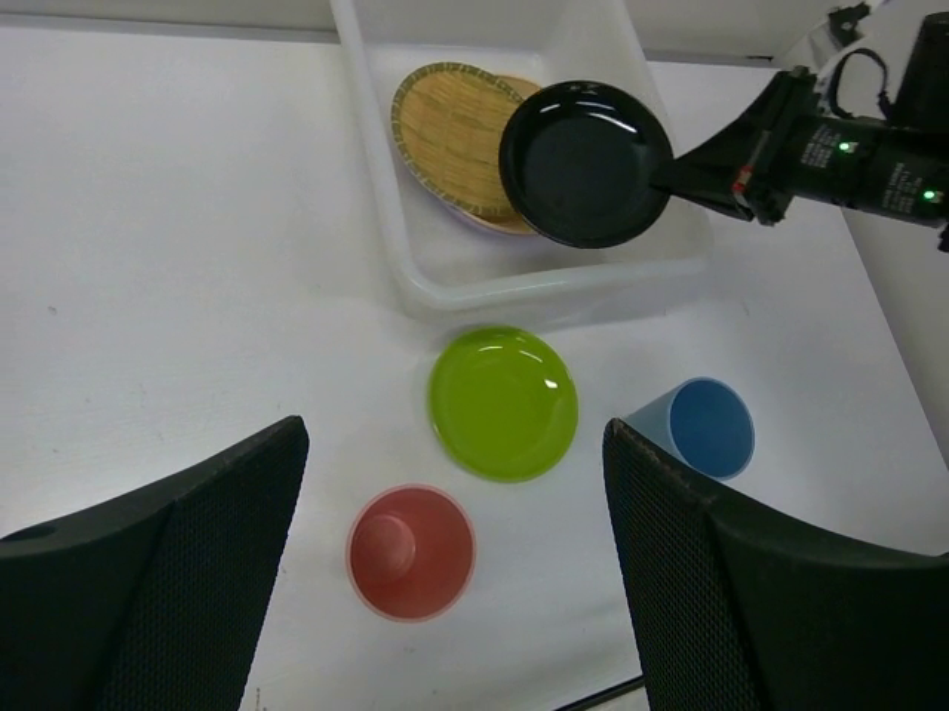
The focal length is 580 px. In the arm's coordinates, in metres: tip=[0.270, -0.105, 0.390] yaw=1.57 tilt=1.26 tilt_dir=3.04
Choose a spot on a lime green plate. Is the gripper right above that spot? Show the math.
Lime green plate: pixel (501, 393)
Going straight down, the gripper lands at: (327, 529)
Offset right in the picture ~ 0.150 m
Offset up in the picture ~ 0.131 m
Picture right, in the arm's axes = (cos(yaw), sin(yaw)) = (cos(1.57), sin(1.57)) = (0.001, 1.000)
Picture up, in the arm's axes = (-sin(yaw), cos(yaw)) = (-1.000, 0.001)
Move = offset right * picture right + offset up * picture up = 0.150 * (0.001, 1.000) + 0.131 * (-1.000, 0.001) = (-0.131, 0.150) m
New position = tip + move = (0.270, -0.105) + (-0.131, 0.150) = (0.139, 0.045) m
Distance to move = sqrt((-0.131)**2 + 0.150**2) = 0.199 m
Lined up (within 0.02 m)? 0.199 >= 0.02, so no
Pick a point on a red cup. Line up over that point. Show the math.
Red cup: pixel (409, 548)
Going straight down, the gripper lands at: (327, 529)
Offset right in the picture ~ 0.064 m
Offset up in the picture ~ -0.015 m
Picture right, in the arm's axes = (cos(yaw), sin(yaw)) = (cos(1.57), sin(1.57)) = (0.001, 1.000)
Picture up, in the arm's axes = (-sin(yaw), cos(yaw)) = (-1.000, 0.001)
Move = offset right * picture right + offset up * picture up = 0.064 * (0.001, 1.000) + (-0.015) * (-1.000, 0.001) = (0.015, 0.064) m
New position = tip + move = (0.270, -0.105) + (0.015, 0.064) = (0.285, -0.041) m
Distance to move = sqrt(0.015**2 + 0.064**2) = 0.066 m
Lined up before moving (within 0.02 m)? 0.066 >= 0.02, so no
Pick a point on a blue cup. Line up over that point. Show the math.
Blue cup: pixel (700, 421)
Going straight down, the gripper lands at: (327, 529)
Offset right in the picture ~ 0.314 m
Offset up in the picture ~ 0.099 m
Picture right, in the arm's axes = (cos(yaw), sin(yaw)) = (cos(1.57), sin(1.57)) = (0.001, 1.000)
Picture up, in the arm's axes = (-sin(yaw), cos(yaw)) = (-1.000, 0.001)
Move = offset right * picture right + offset up * picture up = 0.314 * (0.001, 1.000) + 0.099 * (-1.000, 0.001) = (-0.099, 0.314) m
New position = tip + move = (0.270, -0.105) + (-0.099, 0.314) = (0.171, 0.209) m
Distance to move = sqrt((-0.099)**2 + 0.314**2) = 0.329 m
Lined up before moving (within 0.02 m)? 0.329 >= 0.02, so no
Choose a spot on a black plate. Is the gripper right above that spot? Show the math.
Black plate: pixel (584, 147)
Going straight down, the gripper lands at: (327, 529)
Offset right in the picture ~ 0.173 m
Offset up in the picture ~ 0.313 m
Picture right, in the arm's axes = (cos(yaw), sin(yaw)) = (cos(1.57), sin(1.57)) = (0.001, 1.000)
Picture up, in the arm's axes = (-sin(yaw), cos(yaw)) = (-1.000, 0.001)
Move = offset right * picture right + offset up * picture up = 0.173 * (0.001, 1.000) + 0.313 * (-1.000, 0.001) = (-0.313, 0.173) m
New position = tip + move = (0.270, -0.105) + (-0.313, 0.173) = (-0.043, 0.068) m
Distance to move = sqrt((-0.313)**2 + 0.173**2) = 0.358 m
Lined up (within 0.02 m)? 0.358 >= 0.02, so no
